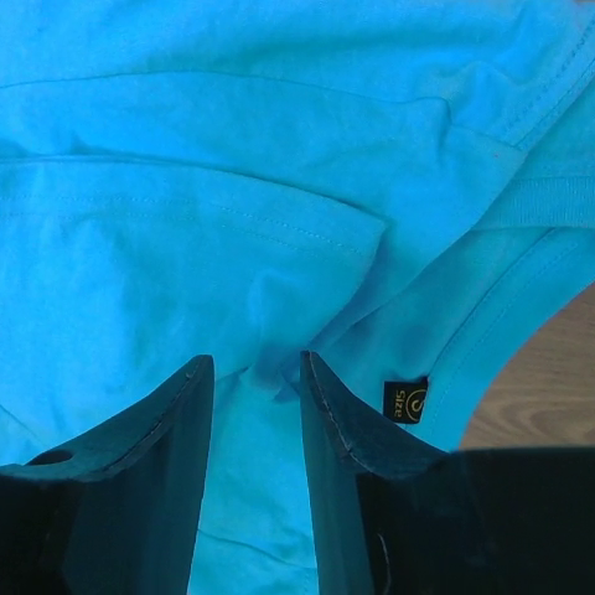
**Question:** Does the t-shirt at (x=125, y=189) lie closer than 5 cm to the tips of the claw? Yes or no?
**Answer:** no

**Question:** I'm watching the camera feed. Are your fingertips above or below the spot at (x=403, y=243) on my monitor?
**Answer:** The fingertips appear below the spot at (x=403, y=243) in the photo.

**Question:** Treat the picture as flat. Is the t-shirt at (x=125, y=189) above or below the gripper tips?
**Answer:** In the picture, the t-shirt at (x=125, y=189) is above the gripper tips.

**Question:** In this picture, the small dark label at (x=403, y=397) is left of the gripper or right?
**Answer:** Right, no doubt.

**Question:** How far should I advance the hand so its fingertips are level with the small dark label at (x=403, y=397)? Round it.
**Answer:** 0.01 m ahead.

